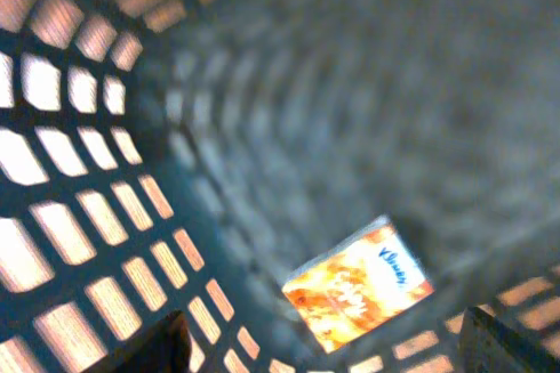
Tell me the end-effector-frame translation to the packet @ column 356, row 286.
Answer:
right 1.7 centimetres, down 7.2 centimetres and forward 10.4 centimetres
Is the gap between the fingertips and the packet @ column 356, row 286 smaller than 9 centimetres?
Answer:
no
